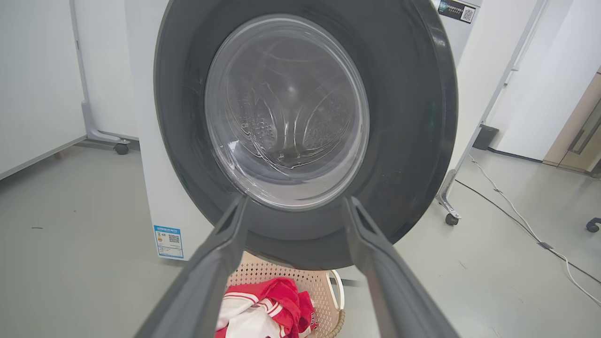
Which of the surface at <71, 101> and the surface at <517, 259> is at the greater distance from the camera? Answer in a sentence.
Checking the surface at <71, 101> against the surface at <517, 259>, the farther from the camera turns out to be the surface at <517, 259>.

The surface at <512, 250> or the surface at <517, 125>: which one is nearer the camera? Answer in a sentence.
The surface at <512, 250> and the surface at <517, 125> differ in depth, and the closer of them is the surface at <512, 250>.

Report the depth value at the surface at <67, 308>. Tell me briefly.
Measured from the camera, the surface at <67, 308> is 400mm away.

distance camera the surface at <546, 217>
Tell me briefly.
The scene depth at the surface at <546, 217> is 1440mm.

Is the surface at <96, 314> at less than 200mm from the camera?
Nope

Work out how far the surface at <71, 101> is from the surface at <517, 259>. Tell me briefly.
Straight-line distance, the surface at <71, 101> to the surface at <517, 259>: 2037mm.

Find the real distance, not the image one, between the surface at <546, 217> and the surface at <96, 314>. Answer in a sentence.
The vector from the surface at <546, 217> to the surface at <96, 314> has a length of 2269mm.

